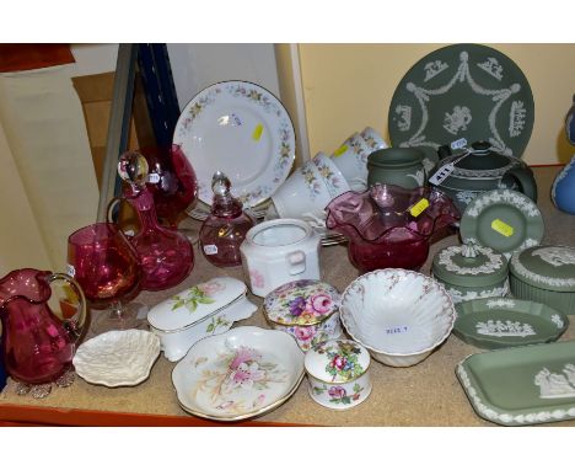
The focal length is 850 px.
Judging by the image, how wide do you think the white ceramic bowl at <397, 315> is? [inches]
To fit around the white ceramic bowl at <397, 315>, the fingers should spread 5.6 inches.
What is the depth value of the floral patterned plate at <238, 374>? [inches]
The range from the camera to the floral patterned plate at <238, 374> is 41.0 inches.
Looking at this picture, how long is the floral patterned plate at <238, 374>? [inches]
Along its longest axis, the floral patterned plate at <238, 374> measures 6.3 inches.
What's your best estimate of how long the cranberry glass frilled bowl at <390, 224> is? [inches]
The estimated length of the cranberry glass frilled bowl at <390, 224> is 7.1 inches.
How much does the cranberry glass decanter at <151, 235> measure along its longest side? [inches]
Taking its longest dimension, the cranberry glass decanter at <151, 235> measures about 8.1 inches.
